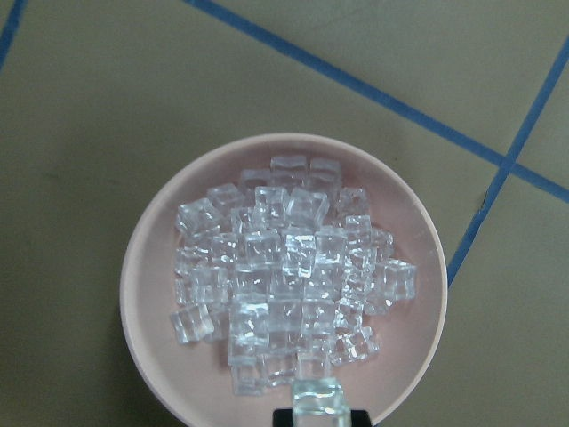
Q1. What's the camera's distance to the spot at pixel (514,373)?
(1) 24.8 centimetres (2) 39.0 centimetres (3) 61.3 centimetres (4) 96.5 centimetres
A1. (2)

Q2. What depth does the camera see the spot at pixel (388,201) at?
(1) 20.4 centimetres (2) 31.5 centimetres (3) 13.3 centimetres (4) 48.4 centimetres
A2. (2)

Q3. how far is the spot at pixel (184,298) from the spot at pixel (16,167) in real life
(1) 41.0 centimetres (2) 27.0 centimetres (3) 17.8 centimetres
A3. (3)

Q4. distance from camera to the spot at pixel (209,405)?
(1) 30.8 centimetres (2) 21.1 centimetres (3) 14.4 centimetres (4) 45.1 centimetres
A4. (1)

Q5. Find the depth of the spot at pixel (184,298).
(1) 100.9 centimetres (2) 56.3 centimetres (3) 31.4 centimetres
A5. (3)

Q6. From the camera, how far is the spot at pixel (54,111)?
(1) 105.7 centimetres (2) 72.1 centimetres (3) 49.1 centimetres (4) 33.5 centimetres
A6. (4)

